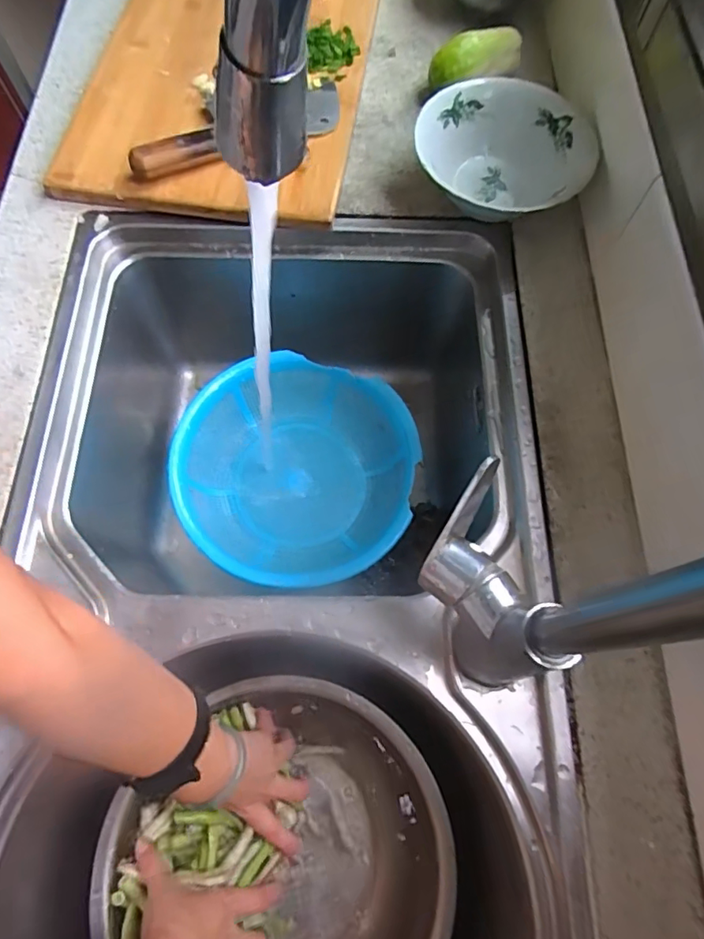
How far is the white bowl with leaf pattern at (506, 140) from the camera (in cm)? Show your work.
Edges: (414, 148), (600, 150)
True size ≈ 18.3 cm
Size in pixels = sqrt((600 - 414)^2 + (150 - 148)^2) = 186 px
Focal length ≈ 530 px
Depth = focal length * true size / size in pixels = 530 * 18.3 / 186 = 52.1 cm
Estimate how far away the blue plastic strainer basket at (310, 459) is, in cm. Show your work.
Edges: (167, 459), (422, 459)
True size ≈ 29.5 cm
Size in pixels = 422 - 167 = 255 px
Depth = focal length * true size / size in pixels = 530 * 29.5 / 255 = 61.3 cm
